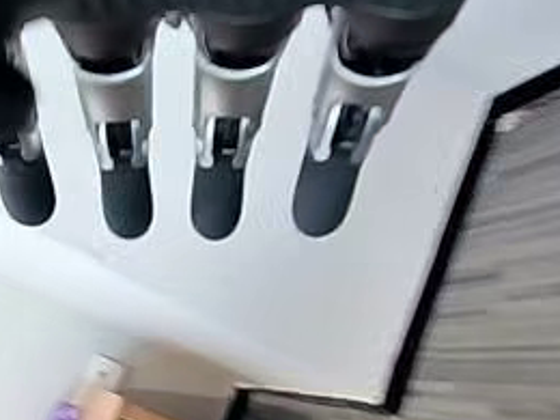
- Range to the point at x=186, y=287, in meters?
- 1.007 meters
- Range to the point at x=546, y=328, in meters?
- 0.993 meters
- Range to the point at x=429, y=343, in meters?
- 1.166 meters
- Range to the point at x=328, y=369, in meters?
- 1.104 meters
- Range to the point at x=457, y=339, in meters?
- 1.118 meters
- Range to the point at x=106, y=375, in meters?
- 1.428 meters
